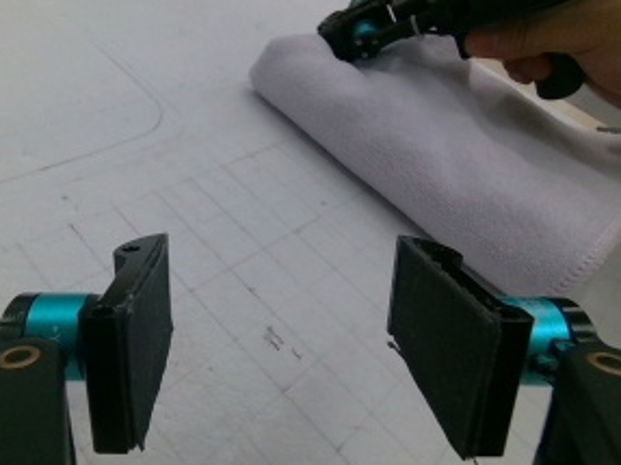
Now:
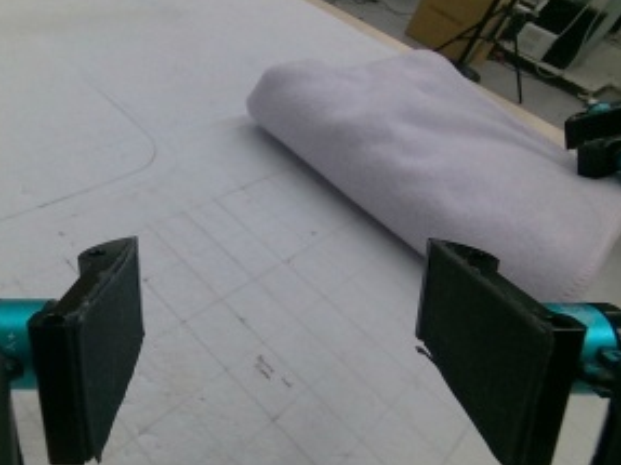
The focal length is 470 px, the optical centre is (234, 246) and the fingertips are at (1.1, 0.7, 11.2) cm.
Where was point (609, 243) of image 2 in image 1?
[615, 229]
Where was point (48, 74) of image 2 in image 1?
[49, 32]
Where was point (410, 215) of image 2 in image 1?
[409, 196]
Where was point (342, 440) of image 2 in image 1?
[353, 412]
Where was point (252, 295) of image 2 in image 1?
[261, 265]
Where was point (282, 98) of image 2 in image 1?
[284, 69]
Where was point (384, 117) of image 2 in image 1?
[388, 91]
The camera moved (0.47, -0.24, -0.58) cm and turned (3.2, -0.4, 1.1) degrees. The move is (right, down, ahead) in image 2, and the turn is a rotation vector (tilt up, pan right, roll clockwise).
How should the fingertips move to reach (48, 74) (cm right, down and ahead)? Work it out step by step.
Same point in image 1: (49, 32)
Lens distortion: small
With the camera's turn undone = (49, 32) rotated by (-3.2, 0.4, -1.1) degrees = (53, 67)
Disparity in y = 67 - 74 = -7 px, too small to triangulate
Depth by eye ≈ 27.2 cm
Right of the camera ≈ -10.8 cm
Down from the camera ≈ -10.1 cm
Offset = (right, down, depth) - fingertips = (-10.8, -10.1, 27.2) - (1.1, 0.7, 11.2) = (-11.9, -10.8, 16.0) cm
Between the fingers? no
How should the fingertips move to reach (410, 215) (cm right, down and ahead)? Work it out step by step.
Same point in image 1: (409, 196)
Lens distortion: small
With the camera's turn undone = (409, 196) rotated by (-3.2, 0.4, -1.1) degrees = (411, 219)
Disparity in y = 219 - 215 = 4 px, too small to triangulate
Depth by eye ≈ 22.0 cm
Right of the camera = (x - centre x) * depth / focal length = (410 - 234) * 22.0 / 470 = 8.2 cm
Down from the camera = (y - centre y) * depth / focal length = (215 - 246) * 22.0 / 470 = -1.5 cm
Offset = (right, down, depth) - fingertips = (8.2, -1.5, 22.0) - (1.1, 0.7, 11.2) = (7.1, -2.2, 10.8) cm
Between the fingers? no
